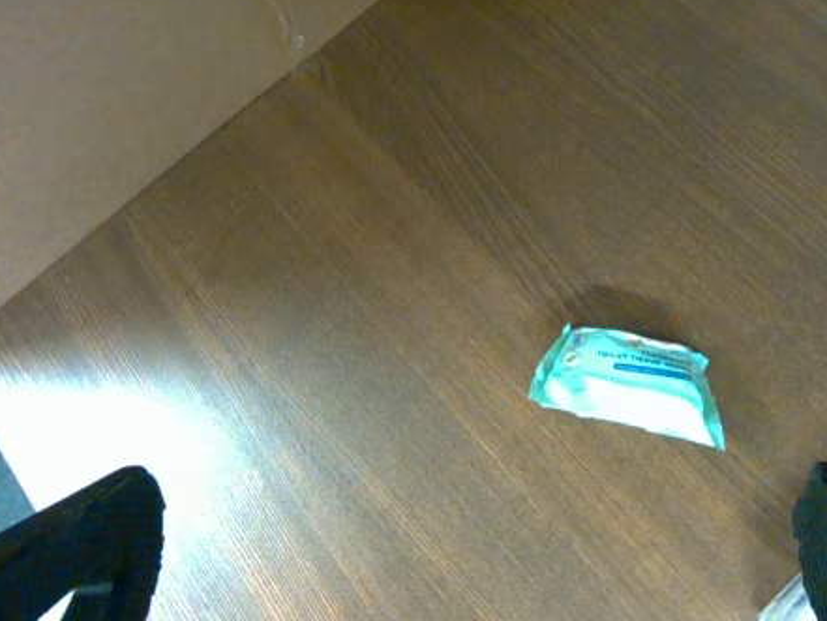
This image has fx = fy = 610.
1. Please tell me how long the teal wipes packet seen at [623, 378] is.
About 0.112 m
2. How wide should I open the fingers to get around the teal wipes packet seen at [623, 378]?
About 0.059 m
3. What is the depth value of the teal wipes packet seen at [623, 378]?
About 0.388 m
